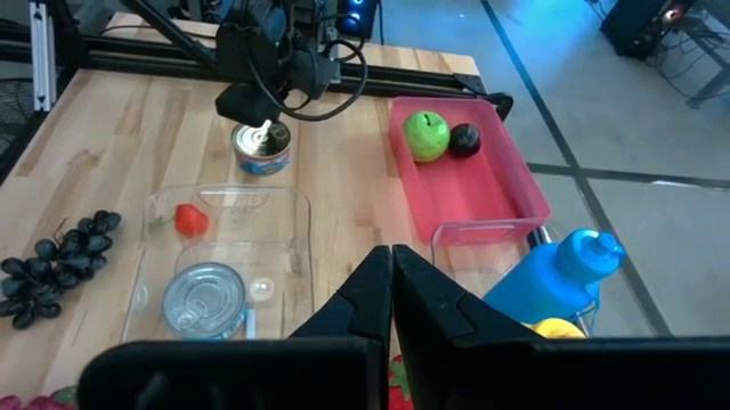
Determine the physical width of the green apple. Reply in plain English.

Roughly 7.0 cm.

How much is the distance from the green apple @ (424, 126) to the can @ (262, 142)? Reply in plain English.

Just about 24.5 cm.

